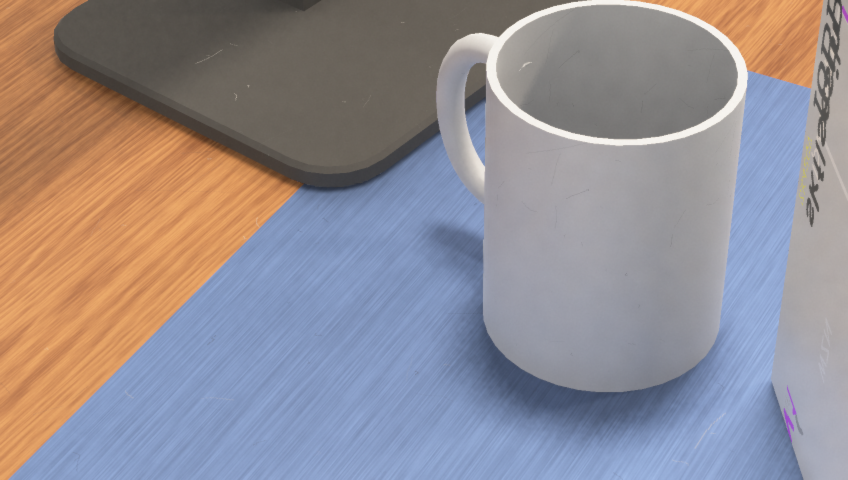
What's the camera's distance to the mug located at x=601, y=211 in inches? 24.2 inches
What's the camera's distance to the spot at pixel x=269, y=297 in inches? 27.6 inches
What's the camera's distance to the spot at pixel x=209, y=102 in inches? 30.6 inches
